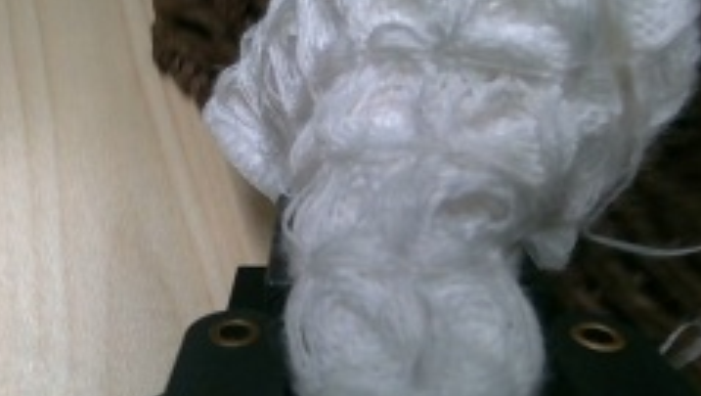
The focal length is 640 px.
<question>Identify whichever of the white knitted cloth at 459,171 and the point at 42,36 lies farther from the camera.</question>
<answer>point at 42,36</answer>
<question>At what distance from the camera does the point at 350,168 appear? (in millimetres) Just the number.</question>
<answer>72</answer>
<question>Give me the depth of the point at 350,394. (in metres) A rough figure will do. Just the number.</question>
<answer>0.06</answer>
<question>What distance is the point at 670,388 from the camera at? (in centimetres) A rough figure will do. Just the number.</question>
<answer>7</answer>
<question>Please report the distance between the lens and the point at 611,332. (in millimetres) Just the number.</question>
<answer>77</answer>
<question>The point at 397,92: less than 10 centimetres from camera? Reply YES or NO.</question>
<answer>YES</answer>
